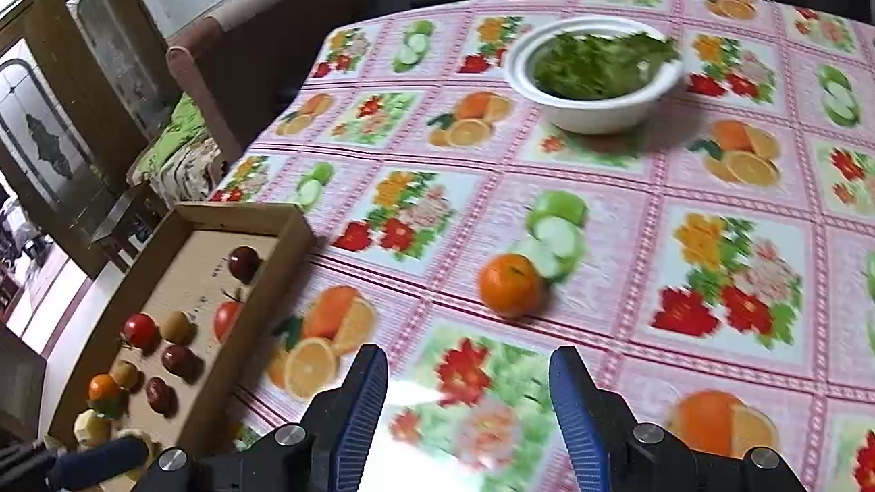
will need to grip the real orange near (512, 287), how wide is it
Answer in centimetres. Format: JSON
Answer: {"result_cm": 3.5}
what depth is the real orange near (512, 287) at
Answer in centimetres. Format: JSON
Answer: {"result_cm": 22.4}
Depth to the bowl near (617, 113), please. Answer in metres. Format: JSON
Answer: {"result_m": 0.278}
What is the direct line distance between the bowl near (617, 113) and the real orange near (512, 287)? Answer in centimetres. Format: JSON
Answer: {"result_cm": 15.7}
